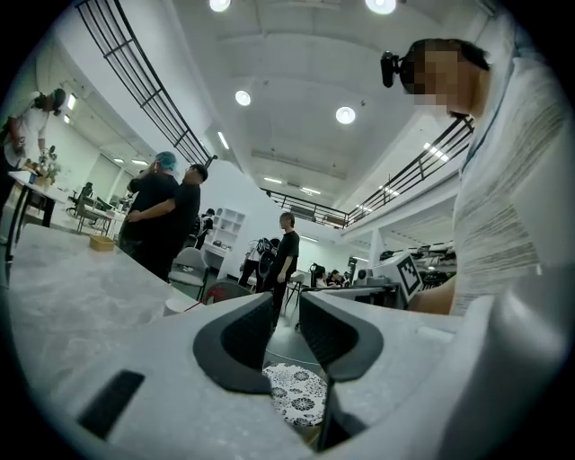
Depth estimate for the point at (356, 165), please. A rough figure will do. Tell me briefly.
Roughly 4.5 metres.
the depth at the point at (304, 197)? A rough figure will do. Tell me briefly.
Somewhere near 6.4 metres.
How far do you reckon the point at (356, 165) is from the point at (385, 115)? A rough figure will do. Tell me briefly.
Looks like 2.1 metres.
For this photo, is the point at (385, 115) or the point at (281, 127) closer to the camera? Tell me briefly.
The point at (385, 115) is the nearer one.
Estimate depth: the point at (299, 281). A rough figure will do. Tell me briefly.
3.2 metres from the camera.
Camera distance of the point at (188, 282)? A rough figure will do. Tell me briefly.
1.3 metres or so.
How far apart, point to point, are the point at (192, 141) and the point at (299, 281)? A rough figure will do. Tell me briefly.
roughly 5.2 metres
